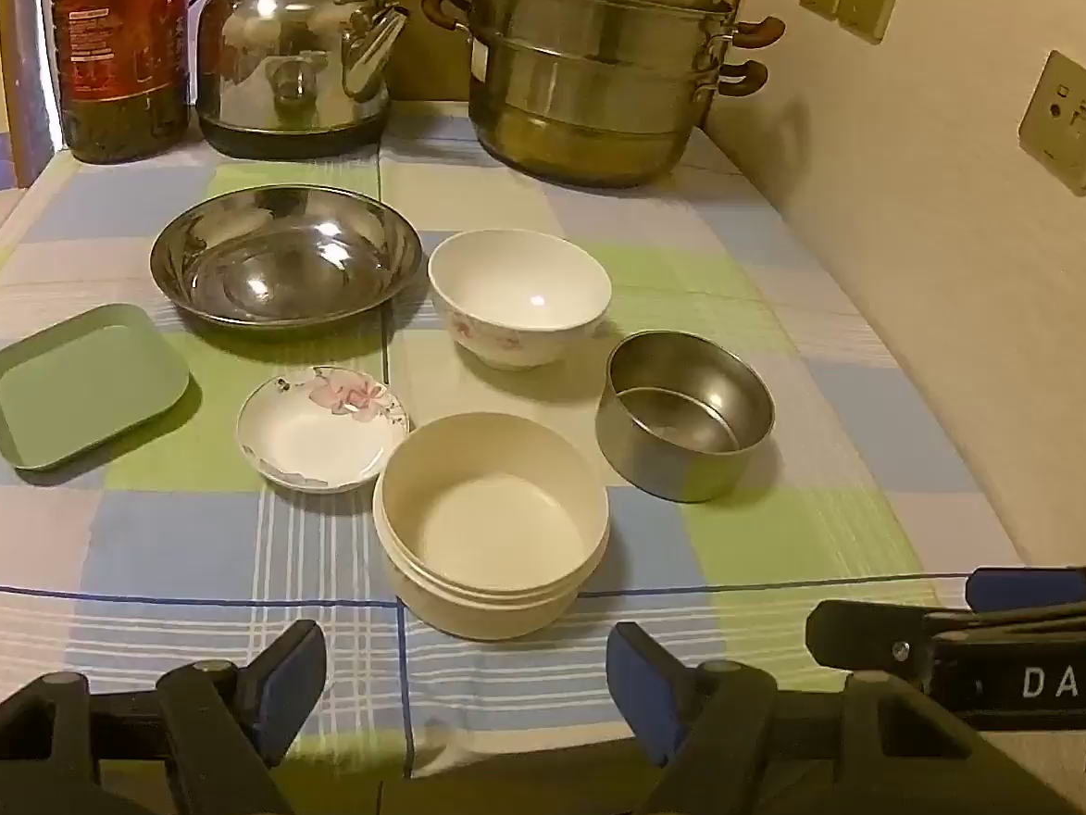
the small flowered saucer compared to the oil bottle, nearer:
The small flowered saucer
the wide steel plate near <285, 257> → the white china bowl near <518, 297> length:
198 mm
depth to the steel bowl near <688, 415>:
452 mm
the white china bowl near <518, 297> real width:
118 mm
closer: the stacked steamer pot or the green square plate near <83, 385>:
The green square plate
